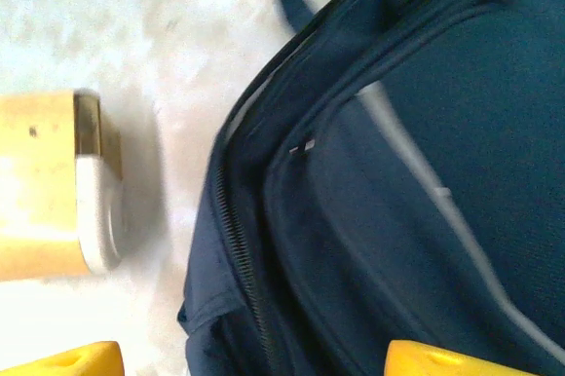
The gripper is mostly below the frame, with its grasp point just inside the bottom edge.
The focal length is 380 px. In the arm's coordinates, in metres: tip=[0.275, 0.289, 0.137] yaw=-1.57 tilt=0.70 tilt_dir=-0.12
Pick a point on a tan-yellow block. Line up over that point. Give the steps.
Tan-yellow block: pixel (35, 198)
Spot straight below the gripper: (238, 342)
Gap right in the image ~ -0.089 m
Gap up in the image ~ 0.060 m
Image right, in the arm's axes = (cos(yaw), sin(yaw)) = (cos(-1.57), sin(-1.57)) = (0.001, -1.000)
Image up, in the arm's axes = (-sin(yaw), cos(yaw)) = (1.000, 0.001)
Move = gap right * image right + gap up * image up = -0.089 * (0.001, -1.000) + 0.060 * (1.000, 0.001) = (0.060, 0.089) m
Target = tip + move = (0.275, 0.289) + (0.060, 0.089) = (0.335, 0.378) m
Distance to move = sqrt(0.060**2 + 0.089**2) = 0.107 m
Lined up before the move (within 0.02 m)? 0.107 >= 0.02, so no
